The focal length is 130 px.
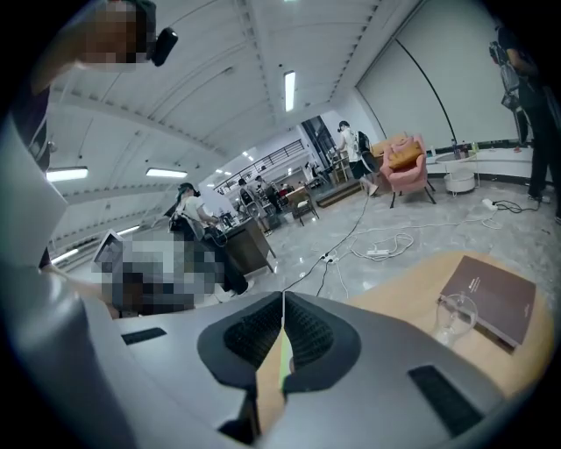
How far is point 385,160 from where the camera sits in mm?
1642

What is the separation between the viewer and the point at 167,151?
2.16 m

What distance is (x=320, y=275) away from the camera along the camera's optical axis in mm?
1256

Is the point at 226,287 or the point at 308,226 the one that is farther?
the point at 308,226

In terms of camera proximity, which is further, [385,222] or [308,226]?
[308,226]

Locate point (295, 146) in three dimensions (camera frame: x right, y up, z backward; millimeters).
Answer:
(469, 2876, -4274)

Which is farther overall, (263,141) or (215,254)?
(263,141)

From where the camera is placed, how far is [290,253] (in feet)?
6.80

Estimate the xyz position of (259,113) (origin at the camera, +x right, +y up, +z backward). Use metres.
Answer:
(-0.590, 2.832, -2.693)

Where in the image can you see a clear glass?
(455, 315)

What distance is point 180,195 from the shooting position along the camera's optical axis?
1358 millimetres

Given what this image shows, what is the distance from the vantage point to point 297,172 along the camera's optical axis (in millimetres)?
4467

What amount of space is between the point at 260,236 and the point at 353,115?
4193 mm

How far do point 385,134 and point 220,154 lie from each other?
185.96 inches

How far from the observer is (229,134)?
2962mm

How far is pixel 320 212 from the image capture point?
3.42 meters

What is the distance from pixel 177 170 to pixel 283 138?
354.9 centimetres

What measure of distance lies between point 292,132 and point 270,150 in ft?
3.42

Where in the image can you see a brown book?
(491, 298)
